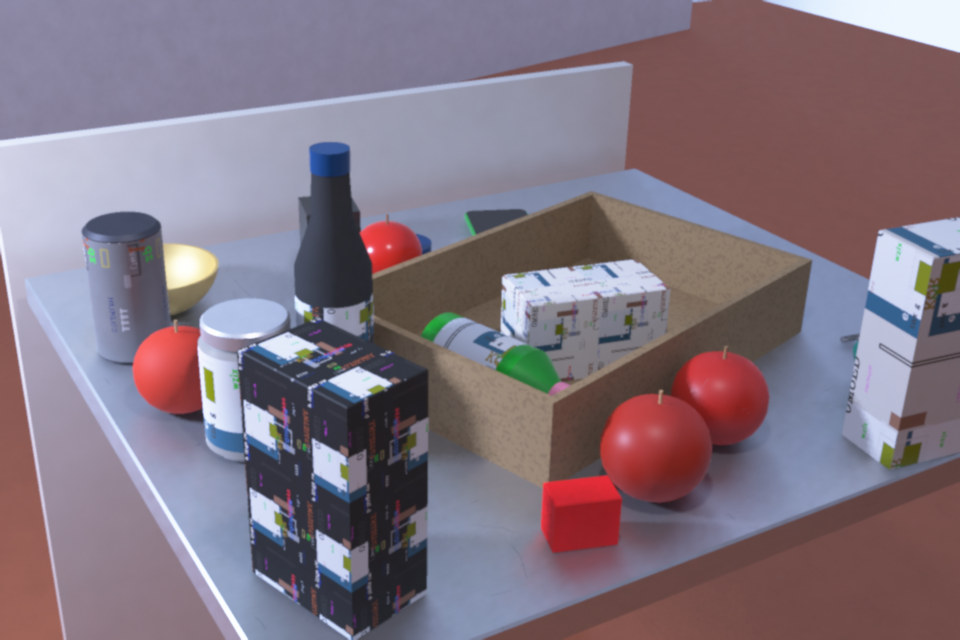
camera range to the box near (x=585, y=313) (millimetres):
1018
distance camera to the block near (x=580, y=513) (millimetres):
816
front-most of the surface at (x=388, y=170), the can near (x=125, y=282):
can near (x=125, y=282)
